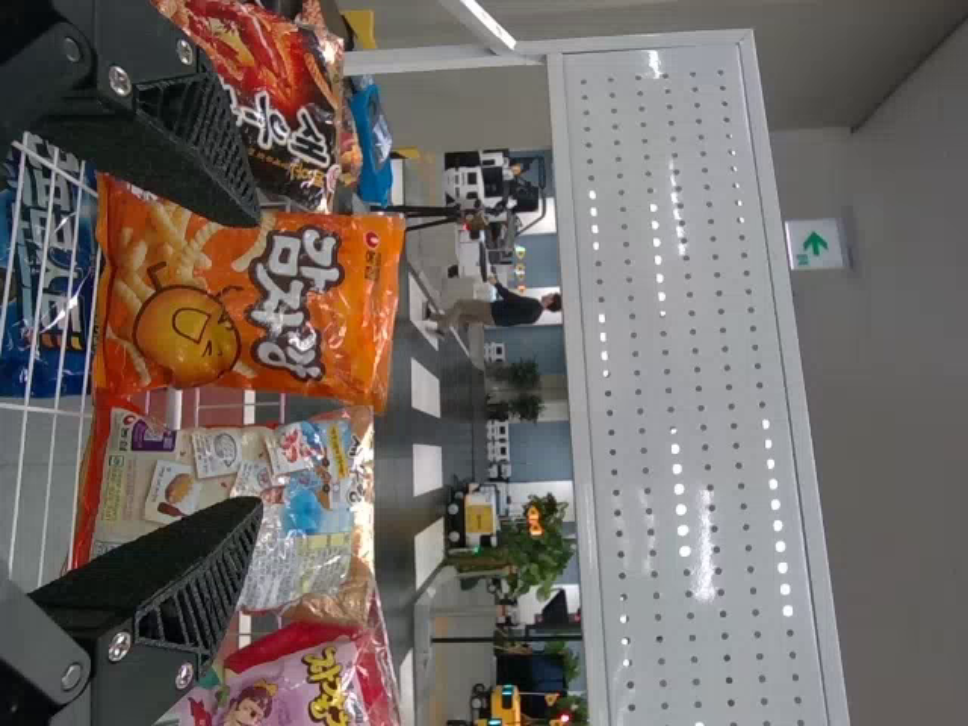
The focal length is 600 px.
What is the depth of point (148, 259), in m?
0.423
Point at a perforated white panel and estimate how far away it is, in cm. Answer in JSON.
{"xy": [696, 380], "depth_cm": 48.5}
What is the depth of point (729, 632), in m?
0.446
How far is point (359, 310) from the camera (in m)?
0.481
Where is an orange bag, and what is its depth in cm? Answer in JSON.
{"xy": [229, 303], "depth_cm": 43.8}
